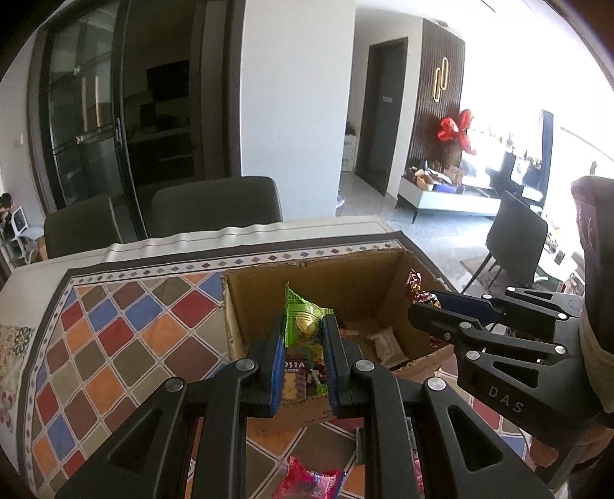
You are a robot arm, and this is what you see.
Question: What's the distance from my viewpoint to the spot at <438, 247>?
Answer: 1.94 metres.

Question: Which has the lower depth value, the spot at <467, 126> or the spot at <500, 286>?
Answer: The spot at <500, 286>.

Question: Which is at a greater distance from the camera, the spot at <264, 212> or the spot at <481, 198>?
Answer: The spot at <481, 198>.

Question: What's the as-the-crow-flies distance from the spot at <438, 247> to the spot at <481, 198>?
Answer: 1.22 metres.

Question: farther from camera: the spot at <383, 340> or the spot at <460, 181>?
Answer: The spot at <460, 181>.

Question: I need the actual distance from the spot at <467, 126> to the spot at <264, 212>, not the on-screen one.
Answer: 2.70 metres.

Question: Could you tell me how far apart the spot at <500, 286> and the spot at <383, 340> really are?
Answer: 2.00 metres.

